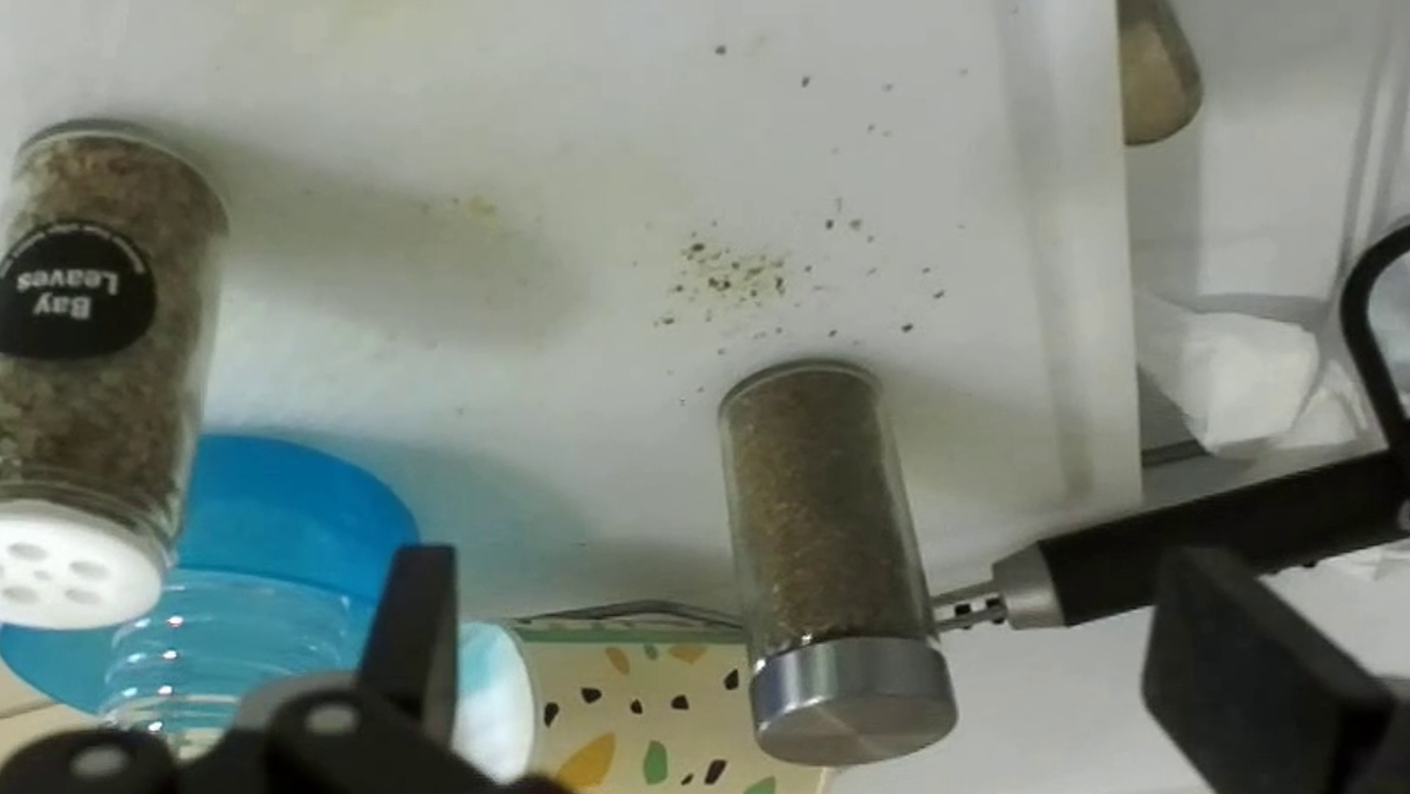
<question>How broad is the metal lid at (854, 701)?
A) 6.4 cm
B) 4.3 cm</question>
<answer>B) 4.3 cm</answer>
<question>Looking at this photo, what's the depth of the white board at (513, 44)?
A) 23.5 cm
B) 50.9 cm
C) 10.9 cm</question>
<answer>A) 23.5 cm</answer>
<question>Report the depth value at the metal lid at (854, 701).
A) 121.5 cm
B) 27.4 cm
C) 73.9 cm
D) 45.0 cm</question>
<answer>B) 27.4 cm</answer>
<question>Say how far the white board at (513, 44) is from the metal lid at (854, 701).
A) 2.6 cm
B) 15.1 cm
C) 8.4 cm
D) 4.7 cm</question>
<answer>B) 15.1 cm</answer>
